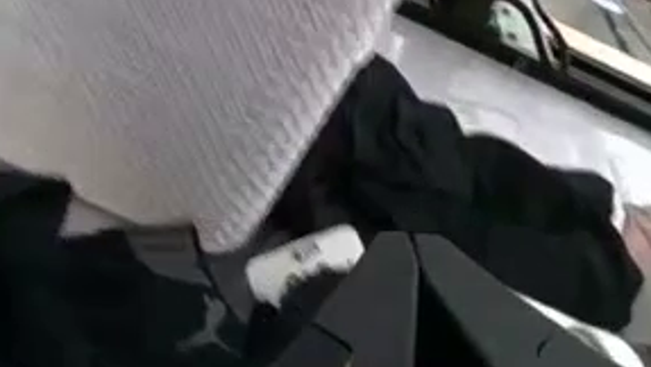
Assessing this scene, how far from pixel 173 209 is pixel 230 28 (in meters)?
0.090

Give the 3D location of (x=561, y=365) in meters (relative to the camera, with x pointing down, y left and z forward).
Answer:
(0.016, -0.021, 0.066)

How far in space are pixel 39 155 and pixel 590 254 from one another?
0.270 meters

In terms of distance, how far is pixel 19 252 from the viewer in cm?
19.5

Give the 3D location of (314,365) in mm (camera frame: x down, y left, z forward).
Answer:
(16, 1, 66)

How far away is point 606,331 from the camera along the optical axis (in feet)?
1.228

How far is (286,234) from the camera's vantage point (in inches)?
13.64

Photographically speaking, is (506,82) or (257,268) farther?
(506,82)

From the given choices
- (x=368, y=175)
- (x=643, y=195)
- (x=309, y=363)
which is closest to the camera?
(x=309, y=363)

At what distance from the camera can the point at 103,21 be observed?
0.258 meters

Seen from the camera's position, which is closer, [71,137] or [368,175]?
[71,137]

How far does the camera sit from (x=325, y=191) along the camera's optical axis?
0.354 meters

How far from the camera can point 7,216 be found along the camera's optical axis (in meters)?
0.192

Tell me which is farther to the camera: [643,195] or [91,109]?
[643,195]

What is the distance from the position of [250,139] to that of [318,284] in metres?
0.062

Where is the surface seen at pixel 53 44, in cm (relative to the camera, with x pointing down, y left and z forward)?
(-5.1, 10.0, 27.0)

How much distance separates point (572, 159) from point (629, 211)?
116mm

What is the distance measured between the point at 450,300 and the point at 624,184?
52.2cm

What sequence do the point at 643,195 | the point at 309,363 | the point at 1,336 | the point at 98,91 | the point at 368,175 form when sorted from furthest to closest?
the point at 643,195, the point at 368,175, the point at 98,91, the point at 1,336, the point at 309,363

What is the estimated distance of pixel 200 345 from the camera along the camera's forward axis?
238mm

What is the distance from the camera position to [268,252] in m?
0.336

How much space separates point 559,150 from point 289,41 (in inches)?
14.20

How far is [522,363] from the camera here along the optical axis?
0.067m
